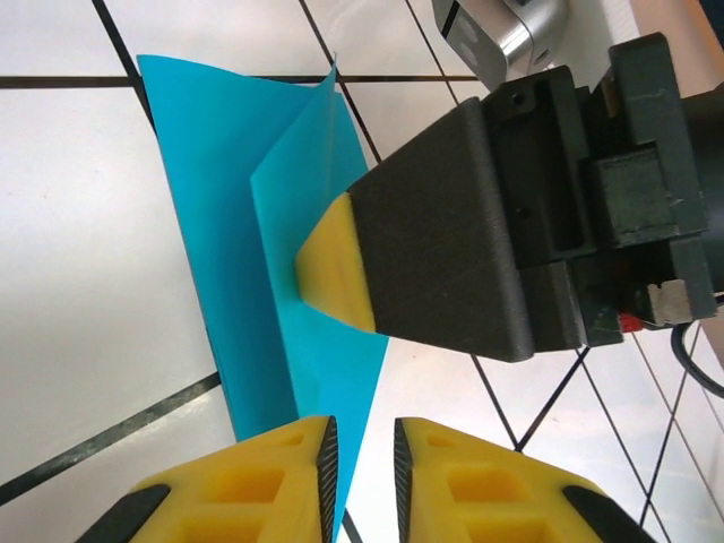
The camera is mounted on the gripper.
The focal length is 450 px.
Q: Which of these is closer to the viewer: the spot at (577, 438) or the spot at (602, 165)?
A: the spot at (602, 165)
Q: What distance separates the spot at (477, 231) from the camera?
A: About 9.7 cm.
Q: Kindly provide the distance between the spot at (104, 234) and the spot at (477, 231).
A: Roughly 10.3 cm in a straight line.
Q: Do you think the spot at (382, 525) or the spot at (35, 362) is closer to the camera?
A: The closer one is the spot at (35, 362).
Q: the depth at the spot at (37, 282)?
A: It's roughly 11.3 cm from the lens.
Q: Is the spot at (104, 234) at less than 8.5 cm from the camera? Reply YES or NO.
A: NO
